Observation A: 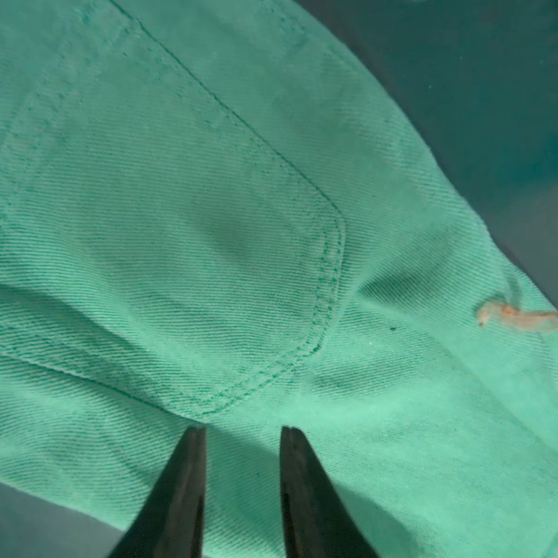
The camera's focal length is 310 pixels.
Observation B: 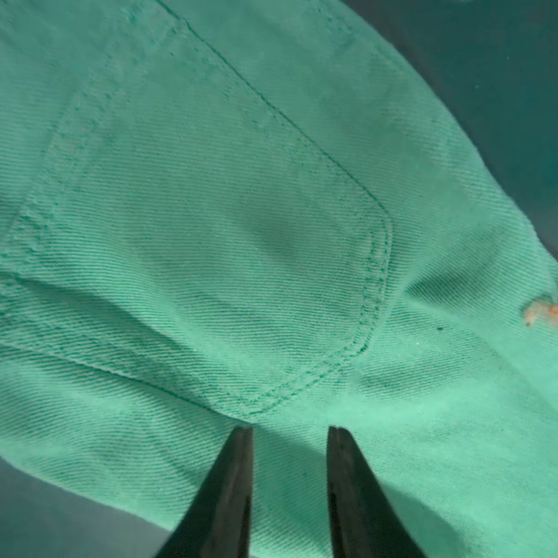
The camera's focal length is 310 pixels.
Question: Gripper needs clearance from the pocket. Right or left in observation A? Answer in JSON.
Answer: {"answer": "right"}

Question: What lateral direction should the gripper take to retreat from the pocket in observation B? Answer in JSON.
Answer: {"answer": "right"}

